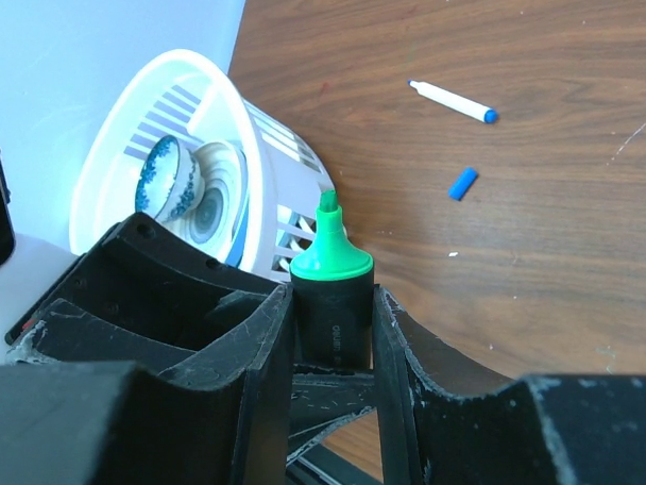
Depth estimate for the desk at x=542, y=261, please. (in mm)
331 mm.
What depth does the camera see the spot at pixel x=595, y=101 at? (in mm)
324 mm.
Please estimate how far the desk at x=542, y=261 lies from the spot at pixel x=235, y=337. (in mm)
307 mm.
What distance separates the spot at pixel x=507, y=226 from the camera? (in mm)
354 mm.
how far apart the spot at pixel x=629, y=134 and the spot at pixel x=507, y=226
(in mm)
111 mm.
